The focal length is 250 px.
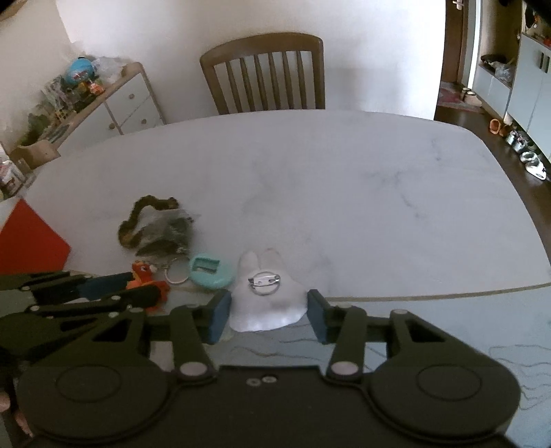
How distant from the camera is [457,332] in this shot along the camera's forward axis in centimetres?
14.9

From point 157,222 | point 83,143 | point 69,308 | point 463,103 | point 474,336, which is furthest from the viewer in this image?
point 463,103

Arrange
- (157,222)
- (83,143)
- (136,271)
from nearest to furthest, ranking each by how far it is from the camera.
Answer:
(136,271)
(157,222)
(83,143)

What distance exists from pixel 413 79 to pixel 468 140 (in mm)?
794

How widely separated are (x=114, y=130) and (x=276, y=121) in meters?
0.757

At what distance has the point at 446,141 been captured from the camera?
0.892 ft

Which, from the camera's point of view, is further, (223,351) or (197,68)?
(197,68)

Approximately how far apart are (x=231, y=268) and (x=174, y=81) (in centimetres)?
107.3

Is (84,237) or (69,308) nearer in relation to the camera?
(69,308)

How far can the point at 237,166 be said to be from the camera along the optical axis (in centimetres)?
29.8

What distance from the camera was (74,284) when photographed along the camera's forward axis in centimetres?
16.2

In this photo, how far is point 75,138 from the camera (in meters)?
0.593

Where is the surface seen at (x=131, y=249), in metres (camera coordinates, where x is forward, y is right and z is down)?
(0.252, -0.151, 0.015)

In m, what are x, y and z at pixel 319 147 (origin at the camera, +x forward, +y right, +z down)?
(0.294, 0.059, -0.106)

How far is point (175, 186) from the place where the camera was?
0.298m

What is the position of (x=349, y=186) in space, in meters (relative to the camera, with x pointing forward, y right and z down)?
(0.250, 0.080, -0.050)

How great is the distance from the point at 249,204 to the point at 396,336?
0.683 feet

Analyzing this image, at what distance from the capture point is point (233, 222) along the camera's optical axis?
0.812 ft

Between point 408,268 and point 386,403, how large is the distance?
0.563ft

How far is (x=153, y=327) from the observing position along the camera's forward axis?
0.270ft

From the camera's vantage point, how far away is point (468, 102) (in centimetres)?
160.2

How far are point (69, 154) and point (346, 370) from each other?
723mm

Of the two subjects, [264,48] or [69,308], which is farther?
[264,48]
